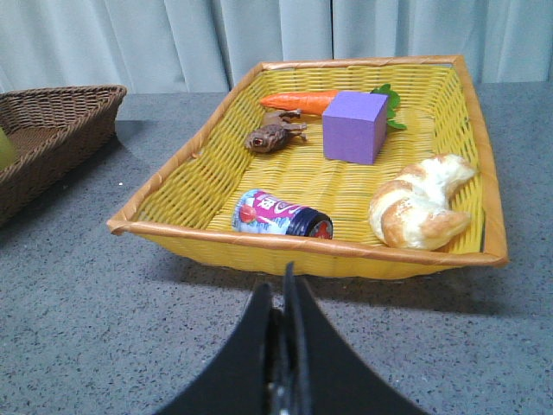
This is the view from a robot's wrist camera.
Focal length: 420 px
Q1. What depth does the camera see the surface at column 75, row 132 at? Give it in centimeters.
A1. 53.3 centimeters.

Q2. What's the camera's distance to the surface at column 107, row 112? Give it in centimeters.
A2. 60.6 centimeters.

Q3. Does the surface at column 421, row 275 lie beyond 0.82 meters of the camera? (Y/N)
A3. N.

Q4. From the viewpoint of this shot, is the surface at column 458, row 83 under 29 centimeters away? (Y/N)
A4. N.

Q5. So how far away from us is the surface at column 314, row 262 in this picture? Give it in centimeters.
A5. 31.6 centimeters.

